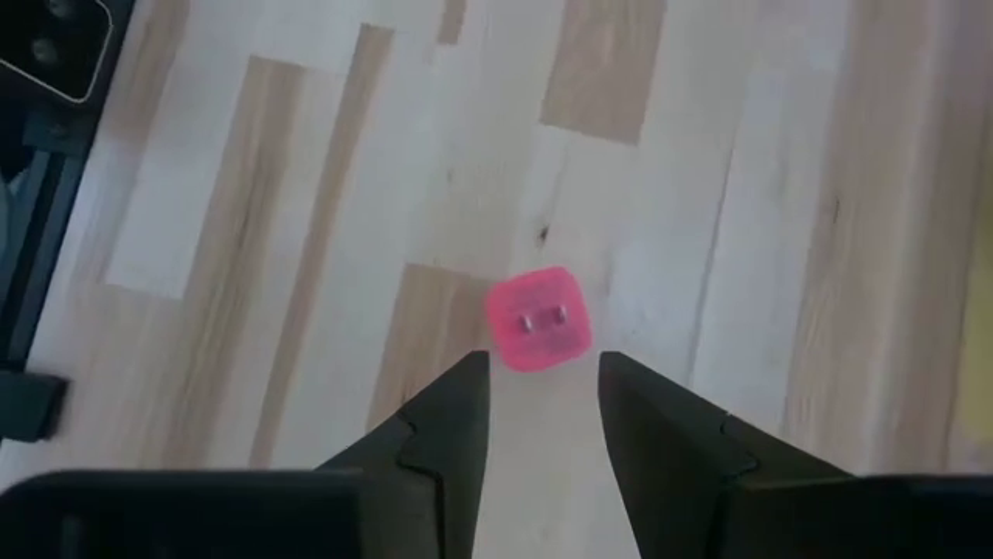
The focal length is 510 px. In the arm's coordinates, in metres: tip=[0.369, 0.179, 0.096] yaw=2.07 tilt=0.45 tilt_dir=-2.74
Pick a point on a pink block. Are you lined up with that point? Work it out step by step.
Pink block: pixel (536, 305)
Where the gripper would land: (520, 353)
Gap right in the image: about 0.006 m
Gap up in the image: about 0.017 m
Image right, in the arm's axes = (cos(yaw), sin(yaw)) = (cos(2.07), sin(2.07)) = (-0.479, 0.878)
Image up, in the arm's axes = (-sin(yaw), cos(yaw)) = (-0.878, -0.479)
Move = gap right * image right + gap up * image up = 0.006 * (-0.479, 0.878) + 0.017 * (-0.878, -0.479) = (-0.018, -0.003) m
Goal = tip + move = (0.369, 0.179) + (-0.018, -0.003) = (0.351, 0.176) m
Distance to move = sqrt((-0.018)^2 + (-0.003)^2) = 0.018 m
Lined up (within 0.02 m)? 0.018 < 0.02, so yes
